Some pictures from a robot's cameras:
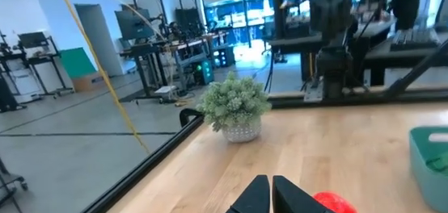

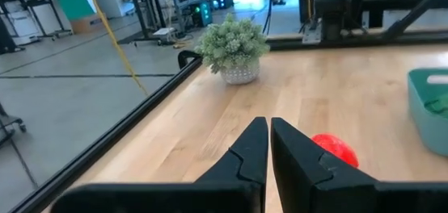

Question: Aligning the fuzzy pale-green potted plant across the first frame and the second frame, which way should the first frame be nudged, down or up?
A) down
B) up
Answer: B

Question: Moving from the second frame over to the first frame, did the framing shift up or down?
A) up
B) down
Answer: A

